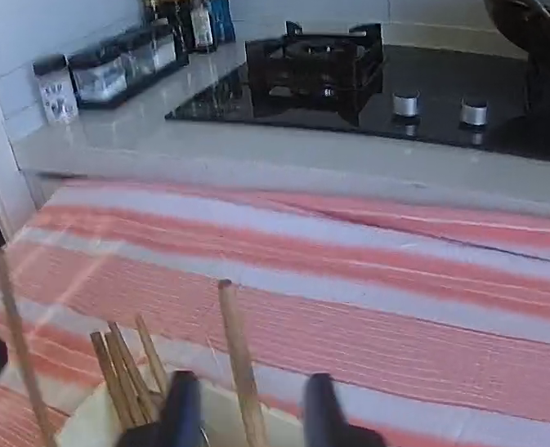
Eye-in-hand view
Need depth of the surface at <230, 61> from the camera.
37.0 in
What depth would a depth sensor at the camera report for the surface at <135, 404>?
8.7 in
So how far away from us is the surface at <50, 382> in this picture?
15.0 in
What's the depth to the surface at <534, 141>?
21.8 in
